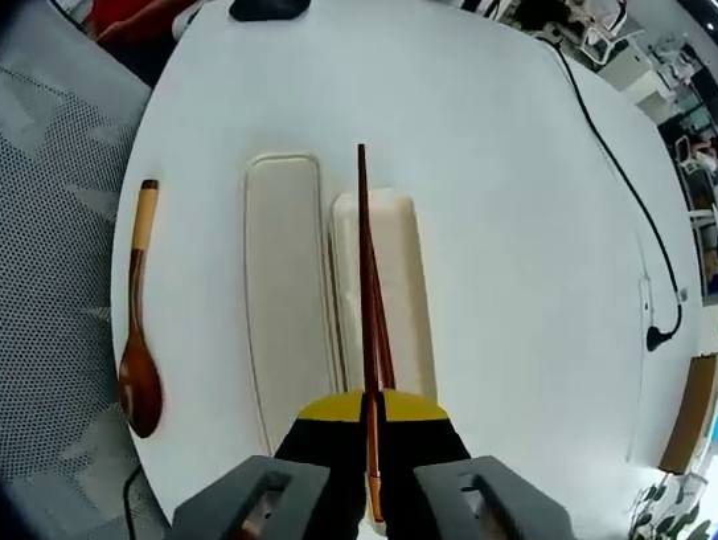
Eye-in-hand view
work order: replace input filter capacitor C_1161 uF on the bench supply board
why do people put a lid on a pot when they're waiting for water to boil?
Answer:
the lid traps heat and steam, so the water boils sooner.
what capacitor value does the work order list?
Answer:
the work order lists C_1161 uF.
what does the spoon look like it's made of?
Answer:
wood
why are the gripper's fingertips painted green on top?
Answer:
they're yellow, not green
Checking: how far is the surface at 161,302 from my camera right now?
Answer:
It's about 15.8 centimetres away.
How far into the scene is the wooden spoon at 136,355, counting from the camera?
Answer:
The depth is 13.9 centimetres.
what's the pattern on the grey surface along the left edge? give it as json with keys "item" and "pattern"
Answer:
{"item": "grey surface", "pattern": "small dark dots"}
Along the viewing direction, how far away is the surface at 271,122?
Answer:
The depth is 19.2 centimetres.
